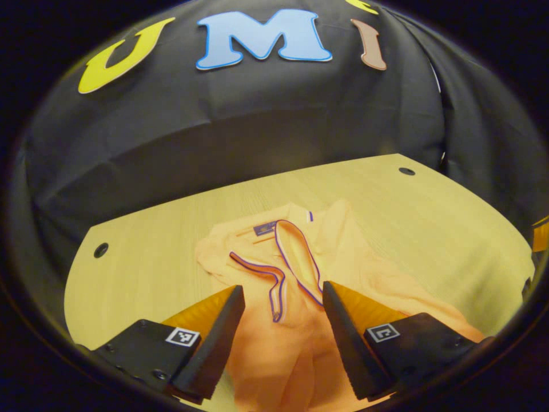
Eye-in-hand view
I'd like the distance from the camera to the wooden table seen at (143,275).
24.1 cm
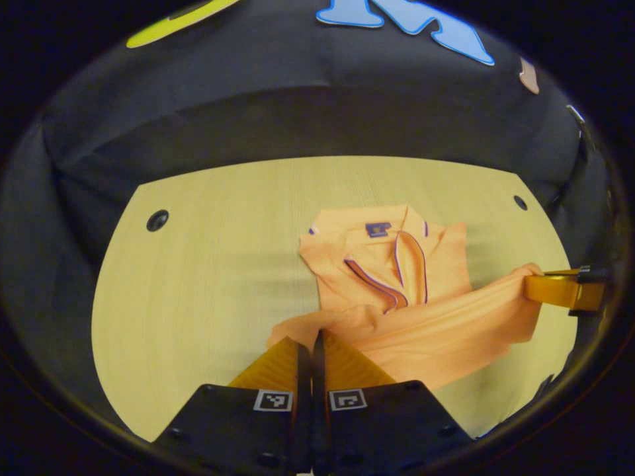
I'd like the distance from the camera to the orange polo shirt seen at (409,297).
26.8 cm
